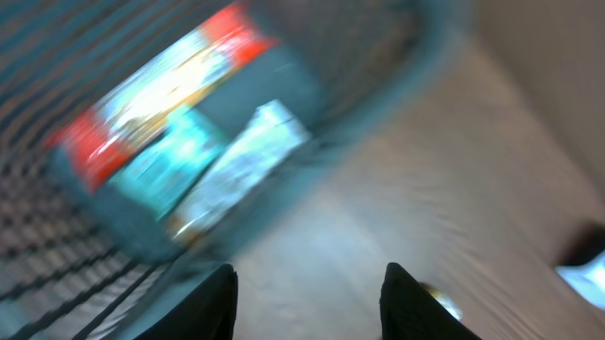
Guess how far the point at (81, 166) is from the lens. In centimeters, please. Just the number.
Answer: 39.2
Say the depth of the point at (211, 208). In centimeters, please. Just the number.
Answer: 40.1
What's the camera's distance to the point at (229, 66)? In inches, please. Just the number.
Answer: 16.8
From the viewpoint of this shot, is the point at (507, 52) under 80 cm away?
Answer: Yes
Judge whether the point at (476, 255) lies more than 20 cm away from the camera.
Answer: Yes
